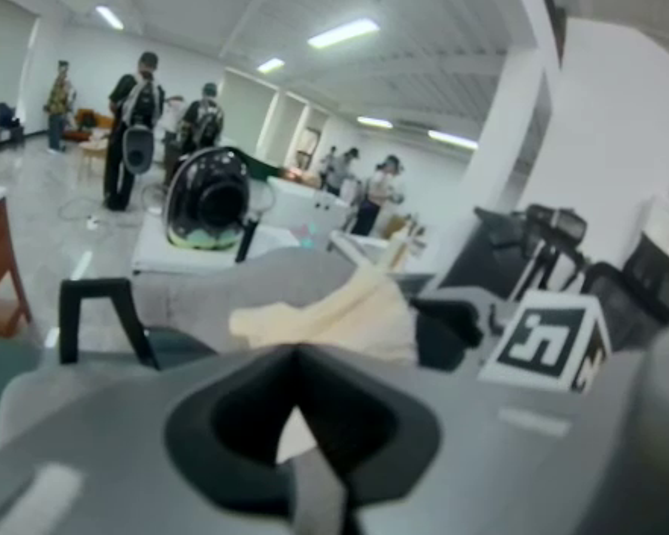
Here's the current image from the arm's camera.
How far is the surface at 381,229 from me, looking through this camera? Measure in metres. Roughly is fine. Format: JSON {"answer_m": 5.5}
How far is the surface at 425,275 from me, looking through this camera? Measure in metres. Roughly is fine. Format: JSON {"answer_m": 1.5}
How far is the surface at 284,100 from me, looking through this camera? Measure in metres. Roughly is fine. Format: JSON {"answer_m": 4.1}
